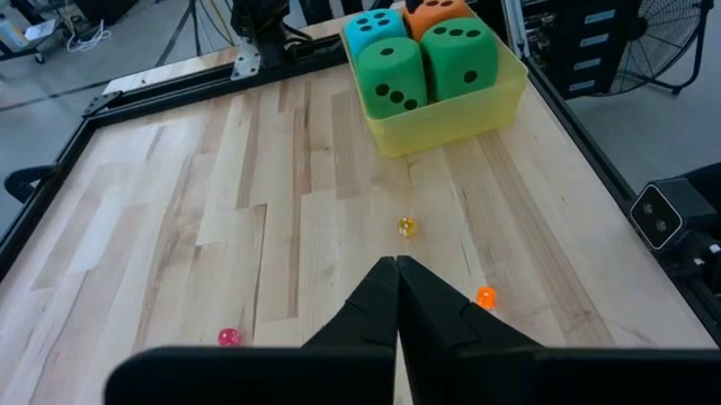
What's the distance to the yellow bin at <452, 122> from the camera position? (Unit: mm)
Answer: 417 millimeters
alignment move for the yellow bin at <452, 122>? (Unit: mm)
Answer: 90 millimeters to the right / 3 millimeters up
